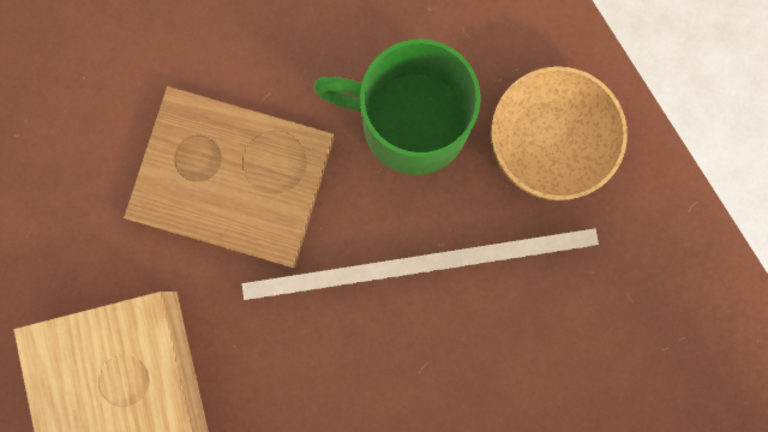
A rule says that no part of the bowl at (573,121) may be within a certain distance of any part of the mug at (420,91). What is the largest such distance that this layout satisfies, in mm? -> 15
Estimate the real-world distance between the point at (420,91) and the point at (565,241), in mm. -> 160
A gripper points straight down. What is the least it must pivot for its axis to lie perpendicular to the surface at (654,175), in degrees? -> 0
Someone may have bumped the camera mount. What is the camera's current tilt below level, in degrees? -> 84
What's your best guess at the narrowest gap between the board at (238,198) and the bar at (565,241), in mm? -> 6
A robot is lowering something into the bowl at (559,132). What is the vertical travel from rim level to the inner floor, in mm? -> 29
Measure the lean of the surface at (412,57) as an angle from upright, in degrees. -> 0
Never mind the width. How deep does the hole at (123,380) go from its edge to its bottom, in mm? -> 4
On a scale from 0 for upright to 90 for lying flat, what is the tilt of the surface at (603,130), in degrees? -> 44
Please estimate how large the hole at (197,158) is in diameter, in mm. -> 36
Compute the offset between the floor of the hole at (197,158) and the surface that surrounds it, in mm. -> 6
